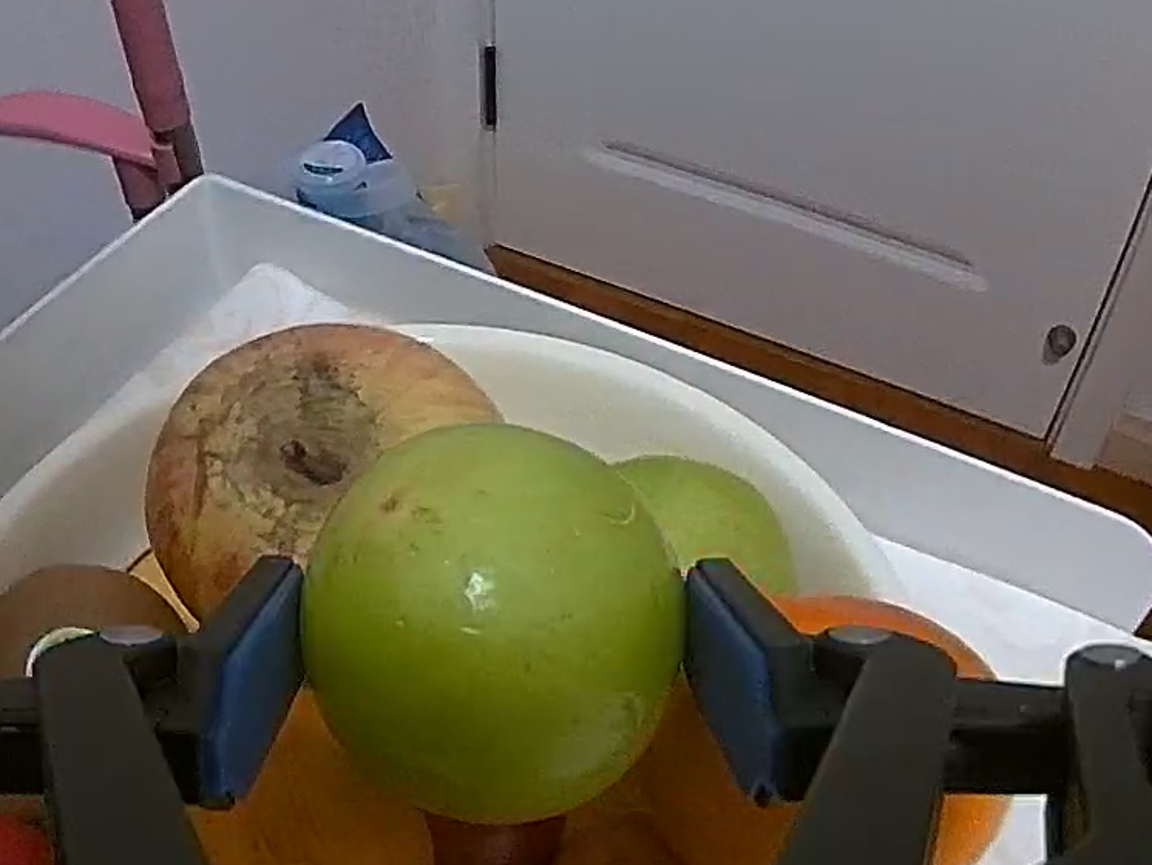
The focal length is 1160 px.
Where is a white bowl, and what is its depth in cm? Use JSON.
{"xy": [720, 427], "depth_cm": 24.7}
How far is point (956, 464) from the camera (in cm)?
23.7
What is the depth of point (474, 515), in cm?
12.2
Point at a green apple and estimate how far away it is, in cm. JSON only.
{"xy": [496, 643], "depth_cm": 11.6}
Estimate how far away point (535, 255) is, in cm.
150.2
